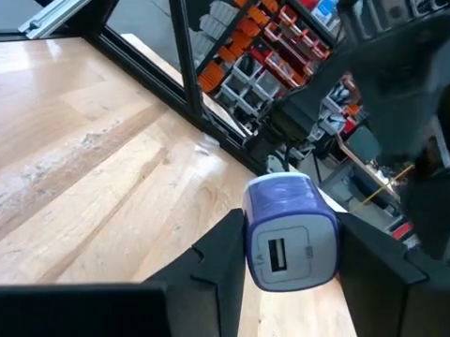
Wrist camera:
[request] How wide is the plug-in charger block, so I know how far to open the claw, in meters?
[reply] 0.027 meters
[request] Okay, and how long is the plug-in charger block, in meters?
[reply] 0.041 meters
